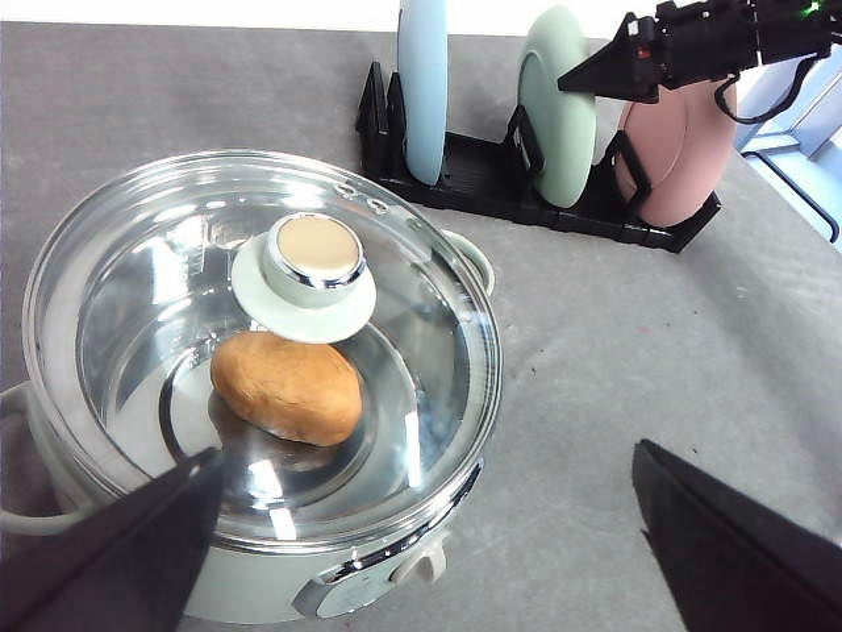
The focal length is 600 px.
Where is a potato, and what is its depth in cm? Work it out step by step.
Pixel: (296, 389)
Opposite edges: (210, 371), (361, 403)
Span in pixels = √((361 − 210)² + (403 − 371)²) = 154 px
Real span ≈ 9.0 cm
Distance = focal length × real span / span in pixels = 600 × 9.0 / 154 = 35.1 cm
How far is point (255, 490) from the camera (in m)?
0.374
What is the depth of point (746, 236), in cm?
83.9
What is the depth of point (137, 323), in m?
0.359
